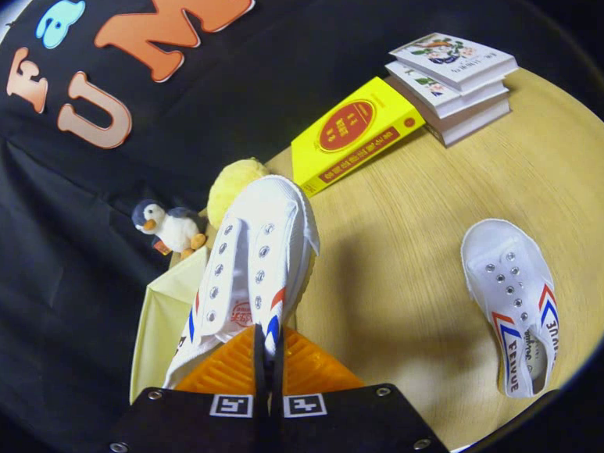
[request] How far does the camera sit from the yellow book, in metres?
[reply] 0.430
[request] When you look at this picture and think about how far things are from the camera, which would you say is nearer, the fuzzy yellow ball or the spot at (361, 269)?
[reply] spot at (361, 269)
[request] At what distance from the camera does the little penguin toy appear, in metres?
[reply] 0.626
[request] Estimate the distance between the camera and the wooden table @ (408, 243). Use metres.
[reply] 0.322
